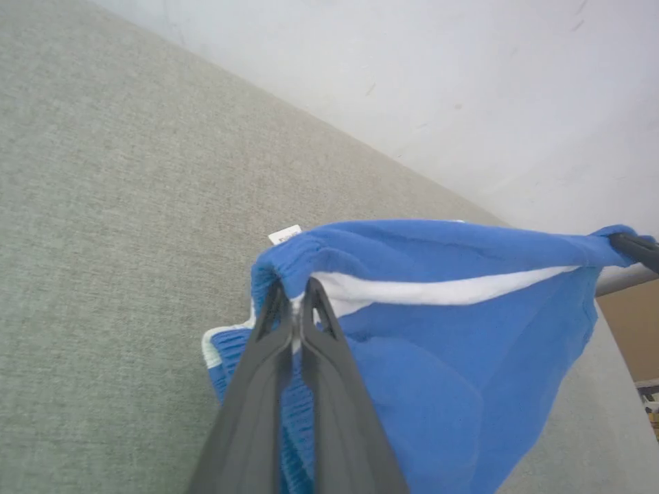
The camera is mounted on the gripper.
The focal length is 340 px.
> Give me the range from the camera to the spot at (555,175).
It's roughly 621 mm from the lens.
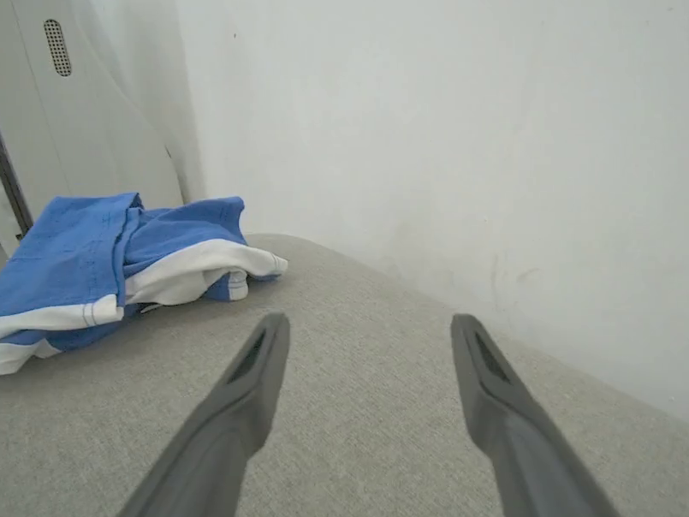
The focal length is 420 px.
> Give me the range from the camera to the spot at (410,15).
It's roughly 456 mm from the lens.
